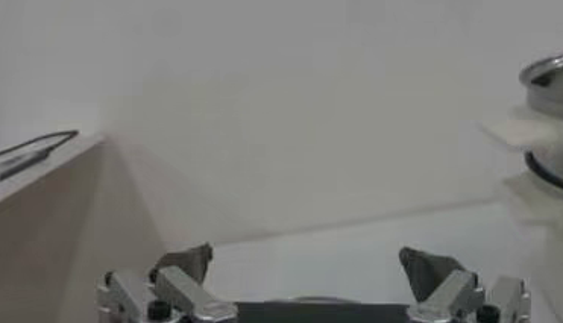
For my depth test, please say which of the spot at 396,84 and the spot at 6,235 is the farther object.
the spot at 6,235
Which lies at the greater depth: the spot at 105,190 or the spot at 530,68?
the spot at 105,190
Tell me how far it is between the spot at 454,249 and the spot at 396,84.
22.7 cm
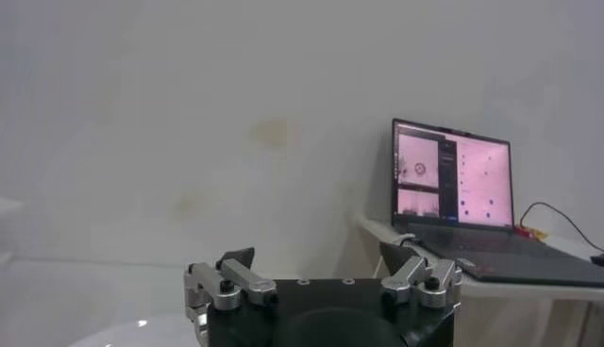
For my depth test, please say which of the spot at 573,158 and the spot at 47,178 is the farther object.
the spot at 573,158
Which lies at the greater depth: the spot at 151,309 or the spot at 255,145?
the spot at 255,145
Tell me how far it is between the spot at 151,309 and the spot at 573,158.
118.2 cm
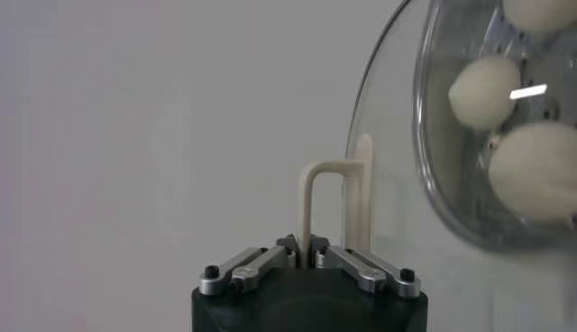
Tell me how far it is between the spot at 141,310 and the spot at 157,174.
24.8 cm
